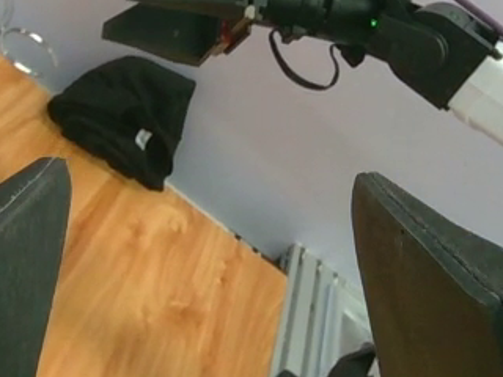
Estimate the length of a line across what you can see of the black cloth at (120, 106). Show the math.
True size ≈ 14.4 cm
Edges: (75, 81), (180, 139)
Size in pixels = √((180 − 75)² + (139 − 81)²) = 120 px
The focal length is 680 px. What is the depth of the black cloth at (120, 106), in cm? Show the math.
Distance = focal length × true size ÷ size in pixels = 680 × 14.4 ÷ 120 = 81.6 cm
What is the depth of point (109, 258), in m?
0.709
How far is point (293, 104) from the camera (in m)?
0.851
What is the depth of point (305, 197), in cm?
90.4
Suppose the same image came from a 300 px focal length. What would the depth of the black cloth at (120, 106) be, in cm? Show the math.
Distance = focal length × true size ÷ size in pixels = 300 × 14.4 ÷ 120 = 36.0 cm
